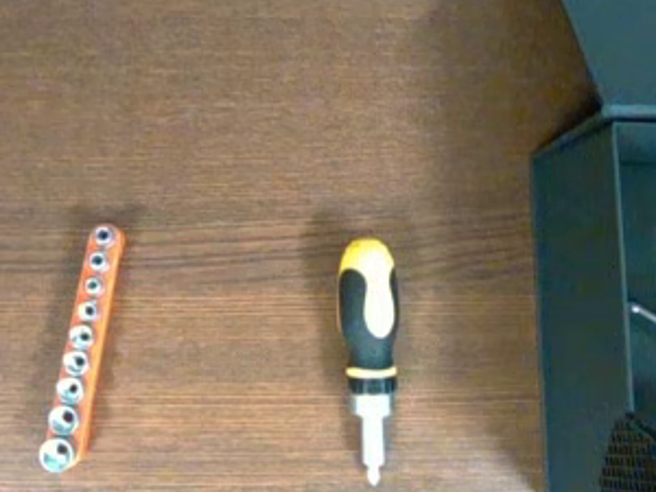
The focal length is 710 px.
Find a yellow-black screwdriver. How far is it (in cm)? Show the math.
Location: (366, 265)
Endpoints: (368, 239), (368, 479)
Span in pixels = 479 − 239 = 240 px
Real span ≈ 12.0 cm
Distance = focal length × real span ÷ span in pixels = 710 × 12.0 ÷ 240 = 35.5 cm
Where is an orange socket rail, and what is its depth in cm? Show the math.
Location: (88, 331)
Endpoints: (59, 470), (111, 226)
Span in pixels = √((111 − 59)² + (470 − 226)²) = 249 px
Real span ≈ 11.9 cm
Distance = focal length × real span ÷ span in pixels = 710 × 11.9 ÷ 249 = 33.9 cm
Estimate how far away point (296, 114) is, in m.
0.387
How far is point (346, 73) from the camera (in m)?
0.391
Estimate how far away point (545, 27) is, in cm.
39.9
